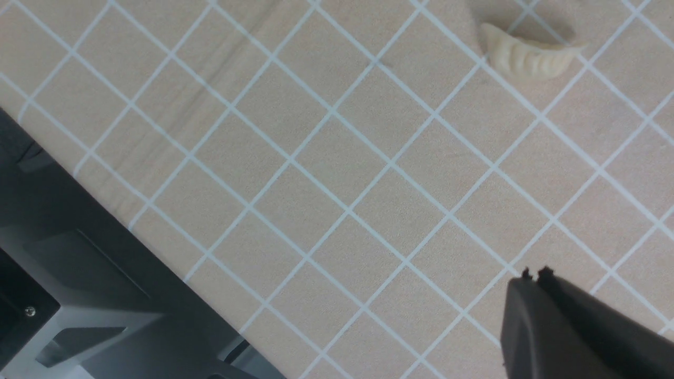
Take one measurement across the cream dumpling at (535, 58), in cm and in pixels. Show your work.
Actual size ≈ 4.9 cm
Opposite edges: (485, 49), (569, 65)
Size in the image = sqrt((569 - 485)^2 + (65 - 49)^2) = 86 px
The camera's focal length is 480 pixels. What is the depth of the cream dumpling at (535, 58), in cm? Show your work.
Depth = focal length * actual size / size in the image = 480 * 4.9 / 86 = 27.3 cm
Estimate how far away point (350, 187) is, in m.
0.303
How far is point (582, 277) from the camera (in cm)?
30.0
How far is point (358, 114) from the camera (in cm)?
29.9
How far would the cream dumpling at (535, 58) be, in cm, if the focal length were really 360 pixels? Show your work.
Depth = focal length * actual size / size in the image = 360 * 4.9 / 86 = 20.5 cm
